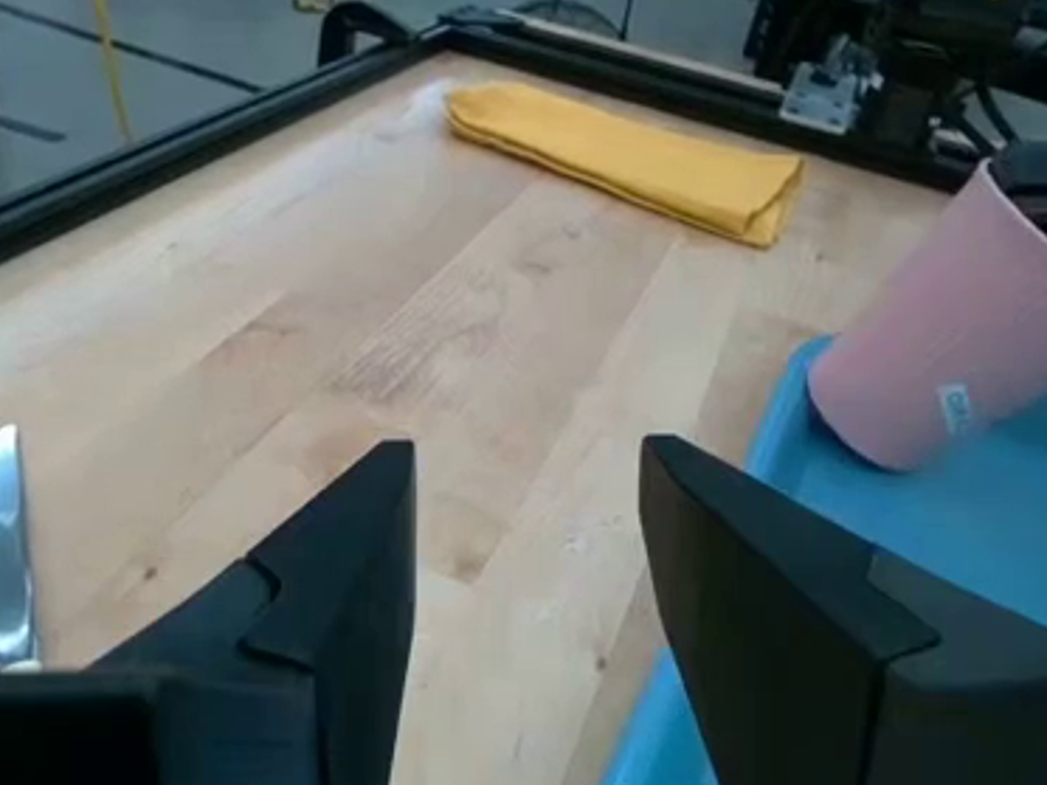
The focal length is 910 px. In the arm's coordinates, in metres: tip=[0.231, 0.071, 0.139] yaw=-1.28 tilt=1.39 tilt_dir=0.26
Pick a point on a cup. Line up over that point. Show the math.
Cup: at (992, 327)
Going straight down, the gripper lands: below the picture
Offset right in the picture ≈ 0.197 m
Offset up in the picture ≈ 0.185 m
Picture right, in the arm's axes = (cos(yaw), sin(yaw)) = (cos(-1.28), sin(-1.28)) = (0.287, -0.958)
Picture up, in the arm's axes = (-sin(yaw), cos(yaw)) = (0.958, 0.287)
Move = offset right * picture right + offset up * picture up = 0.197 * (0.287, -0.958) + 0.185 * (0.958, 0.287) = (0.234, -0.136) m
New position = tip + move = (0.231, 0.071) + (0.234, -0.136) = (0.465, -0.065) m
Length of the move = sqrt(0.234^2 + (-0.136)^2) = 0.271 m
Lined up before moving (within 0.02 m)? 0.271 >= 0.02, so no
